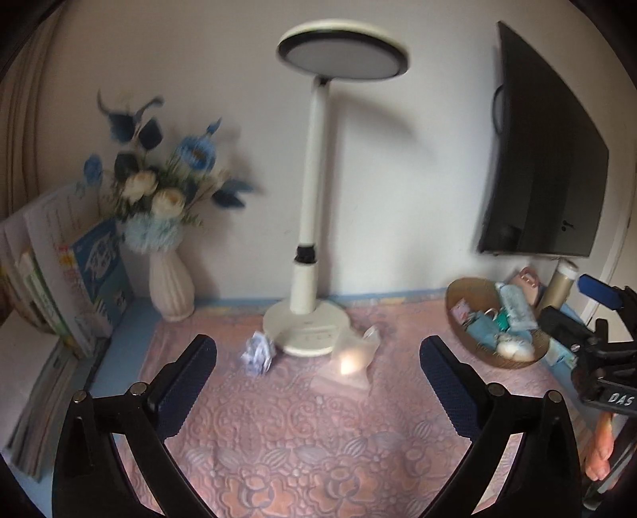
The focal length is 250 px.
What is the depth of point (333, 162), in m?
0.41
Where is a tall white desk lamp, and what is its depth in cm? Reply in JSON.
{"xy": [309, 239], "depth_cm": 40.8}
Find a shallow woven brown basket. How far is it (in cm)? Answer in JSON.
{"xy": [505, 363], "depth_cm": 28.5}
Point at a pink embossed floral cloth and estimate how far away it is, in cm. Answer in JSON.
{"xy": [303, 434], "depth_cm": 25.8}
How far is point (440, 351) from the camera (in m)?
0.09
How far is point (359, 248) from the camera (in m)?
0.50
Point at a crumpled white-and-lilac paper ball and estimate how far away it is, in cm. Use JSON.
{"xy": [258, 354], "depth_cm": 32.6}
